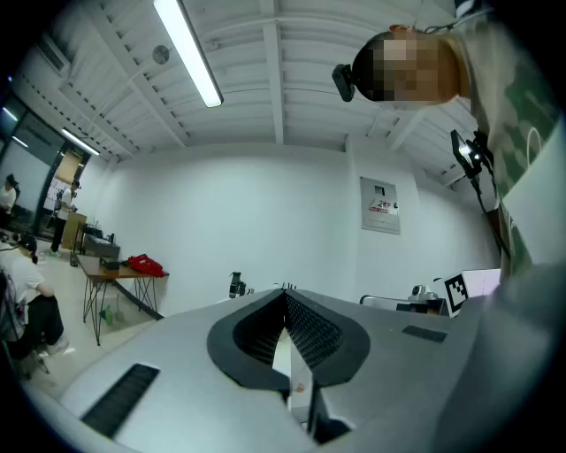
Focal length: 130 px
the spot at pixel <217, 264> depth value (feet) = 4.5
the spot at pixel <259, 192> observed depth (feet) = 5.0
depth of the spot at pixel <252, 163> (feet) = 5.4
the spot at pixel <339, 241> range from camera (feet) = 4.4
